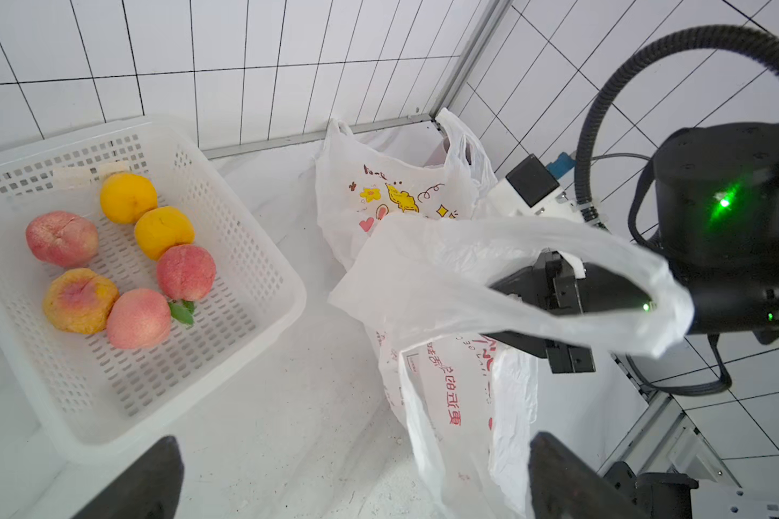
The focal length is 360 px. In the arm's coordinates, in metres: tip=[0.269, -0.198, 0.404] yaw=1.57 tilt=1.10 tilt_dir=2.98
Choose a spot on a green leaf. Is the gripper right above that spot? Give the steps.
Green leaf: at (181, 314)
Going straight down, the gripper lands at: (234, 496)
Error right in the image ≈ -0.092 m
Error up in the image ≈ 0.167 m
Image right, in the arm's axes = (cos(yaw), sin(yaw)) = (cos(1.57), sin(1.57)) = (0.001, 1.000)
Image up, in the arm's axes = (-sin(yaw), cos(yaw)) = (-1.000, 0.001)
Move = error right · image right + error up · image up = -0.092 · (0.001, 1.000) + 0.167 · (-1.000, 0.001) = (-0.167, -0.092) m
New position = tip + move = (0.269, -0.198) + (-0.167, -0.092) = (0.102, -0.290) m
Distance to move = √((-0.167)² + (-0.092)²) = 0.191 m
Lined up (within 0.02 m)? 0.191 ≥ 0.02, so no
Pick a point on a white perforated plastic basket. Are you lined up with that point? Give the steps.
White perforated plastic basket: at (254, 265)
Going straight down, the gripper lands at: (234, 496)
Error right in the image ≈ -0.017 m, ignoring height (the point only appears right of the landing spot because of the viewpoint)
Error up in the image ≈ 0.240 m
Image right, in the arm's axes = (cos(yaw), sin(yaw)) = (cos(1.57), sin(1.57)) = (0.001, 1.000)
Image up, in the arm's axes = (-sin(yaw), cos(yaw)) = (-1.000, 0.001)
Move = error right · image right + error up · image up = -0.017 · (0.001, 1.000) + 0.240 · (-1.000, 0.001) = (-0.240, -0.017) m
New position = tip + move = (0.269, -0.198) + (-0.240, -0.017) = (0.029, -0.215) m
Distance to move = √((-0.240)² + (-0.017)²) = 0.241 m
Lined up (within 0.02 m)? 0.241 ≥ 0.02, so no
